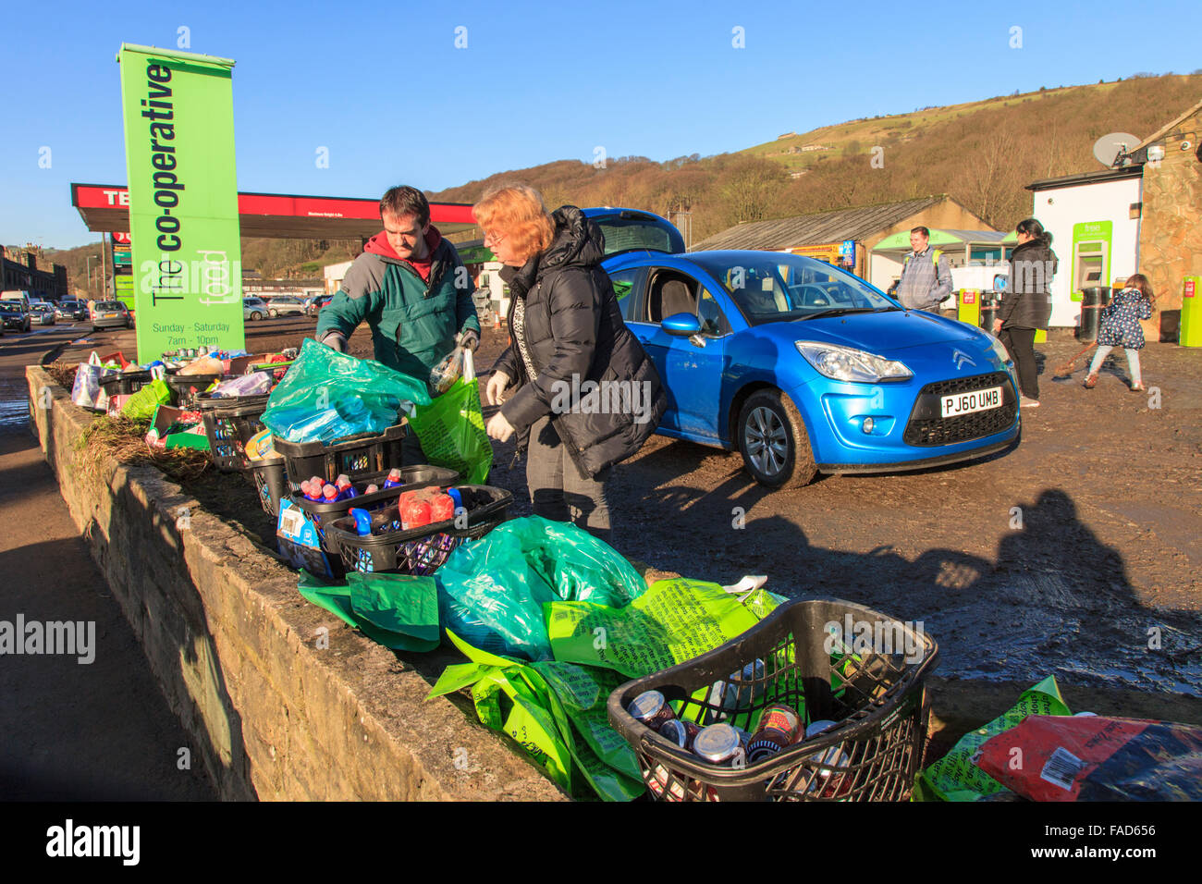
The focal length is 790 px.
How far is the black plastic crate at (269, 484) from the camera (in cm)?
410.2
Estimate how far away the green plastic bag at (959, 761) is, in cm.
187.4
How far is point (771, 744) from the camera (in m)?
1.718
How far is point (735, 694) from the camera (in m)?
1.980
